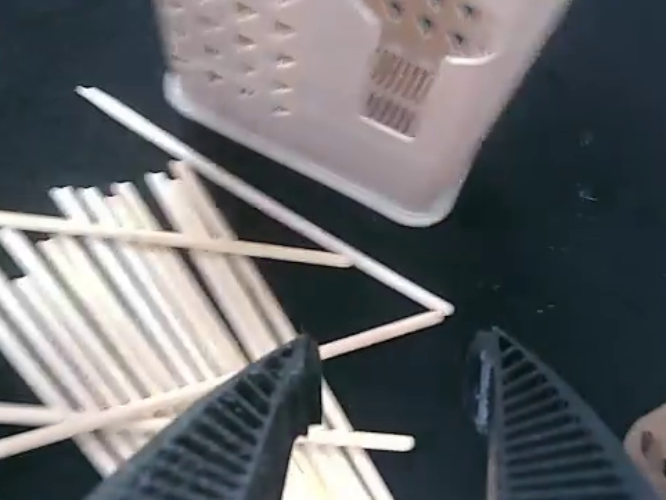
What's the distance between the spot at pixel (532, 141) and the basket @ (344, 45)?
Approximately 12.5 centimetres.
Which of these is closer to the viewer: the basket @ (344, 45) or the spot at pixel (222, 183)?
The basket @ (344, 45).
So which is further, the spot at pixel (10, 461) or the spot at pixel (532, 141)?
The spot at pixel (532, 141).
quick q: the spot at pixel (416, 428) under 35 centimetres from the cam?
Yes.
Depth estimate for the spot at pixel (155, 229), please.
Approximately 26.1 centimetres.
Less than 20 centimetres from the camera: is that where the spot at pixel (32, 252) is?
No.
